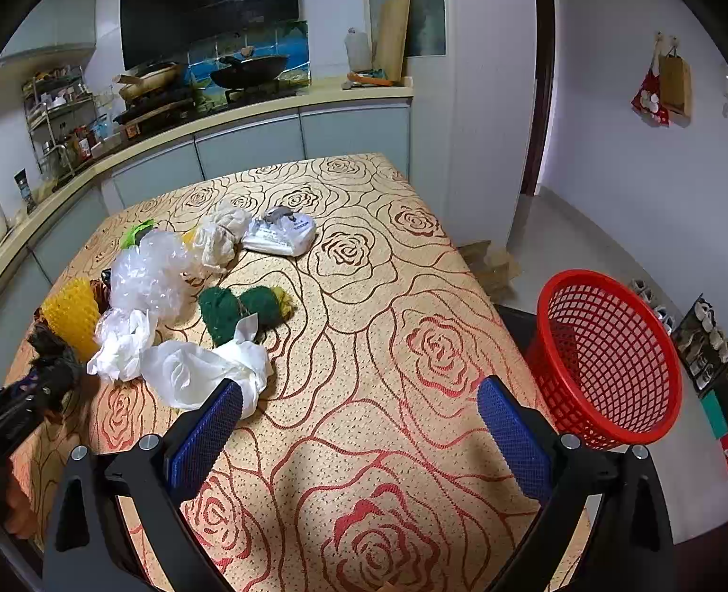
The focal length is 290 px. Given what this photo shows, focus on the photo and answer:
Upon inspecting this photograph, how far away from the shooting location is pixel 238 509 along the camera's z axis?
0.403 ft

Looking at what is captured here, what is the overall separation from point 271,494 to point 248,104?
3.360 feet

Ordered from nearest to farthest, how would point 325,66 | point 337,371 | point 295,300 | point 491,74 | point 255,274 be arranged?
point 337,371 → point 295,300 → point 255,274 → point 491,74 → point 325,66

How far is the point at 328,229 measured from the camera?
323mm

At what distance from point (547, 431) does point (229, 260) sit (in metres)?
0.29

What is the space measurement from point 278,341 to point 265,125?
0.86m

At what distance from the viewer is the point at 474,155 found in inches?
29.89

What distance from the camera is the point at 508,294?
1.17 meters

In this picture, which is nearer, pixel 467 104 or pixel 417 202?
pixel 417 202

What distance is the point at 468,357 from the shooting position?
19.5 cm

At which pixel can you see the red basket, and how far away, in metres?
[604, 354], 0.290 metres

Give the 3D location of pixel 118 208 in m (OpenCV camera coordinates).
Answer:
(-0.930, -0.339, 0.777)

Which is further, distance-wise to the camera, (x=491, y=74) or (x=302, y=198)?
(x=491, y=74)

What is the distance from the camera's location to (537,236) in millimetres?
1502

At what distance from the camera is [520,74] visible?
1.901 ft

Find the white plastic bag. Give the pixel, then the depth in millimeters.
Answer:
(197, 368), 133 millimeters

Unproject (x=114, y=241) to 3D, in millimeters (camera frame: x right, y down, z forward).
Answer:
(-439, -98, 368)

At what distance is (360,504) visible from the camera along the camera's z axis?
129mm

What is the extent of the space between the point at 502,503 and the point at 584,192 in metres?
2.18
